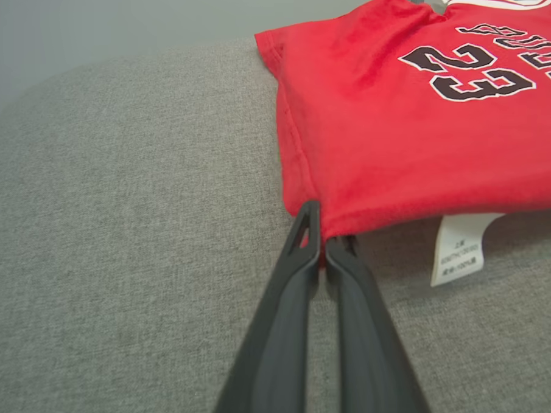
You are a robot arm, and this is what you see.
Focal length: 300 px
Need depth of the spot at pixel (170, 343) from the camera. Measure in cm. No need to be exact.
Around 13cm.
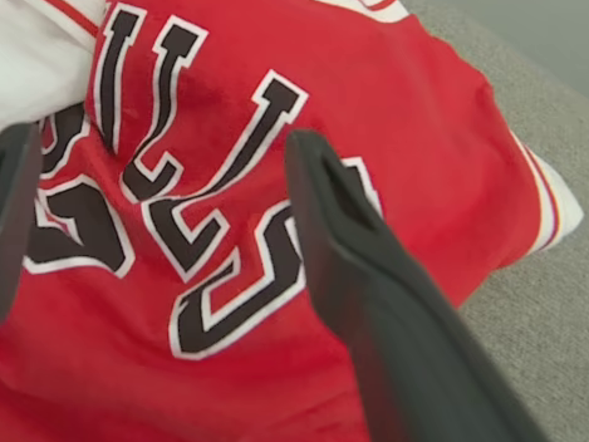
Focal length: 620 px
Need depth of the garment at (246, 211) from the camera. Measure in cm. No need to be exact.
Around 16cm.
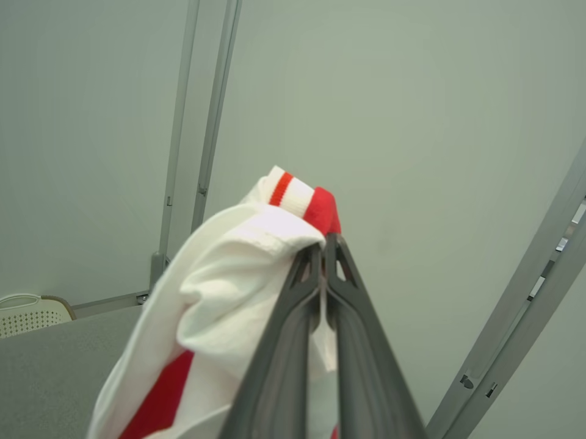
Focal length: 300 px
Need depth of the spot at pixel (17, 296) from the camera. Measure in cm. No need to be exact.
Around 88cm.
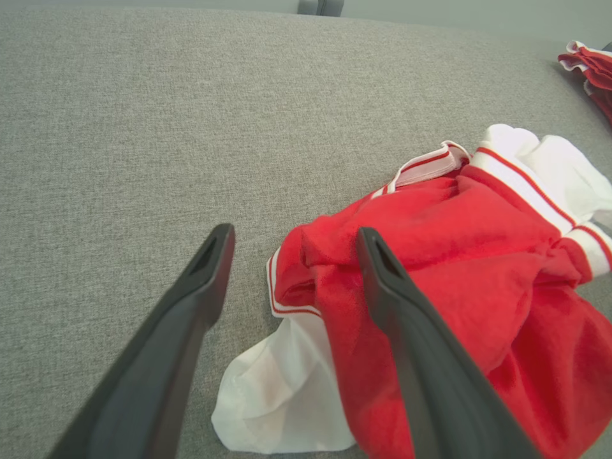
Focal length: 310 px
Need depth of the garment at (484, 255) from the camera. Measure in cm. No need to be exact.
Around 13cm.
